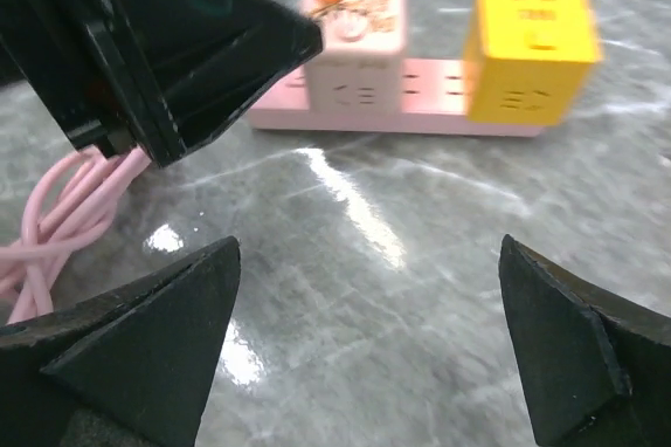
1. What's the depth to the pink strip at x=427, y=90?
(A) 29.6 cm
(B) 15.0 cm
A
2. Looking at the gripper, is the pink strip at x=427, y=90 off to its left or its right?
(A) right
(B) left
A
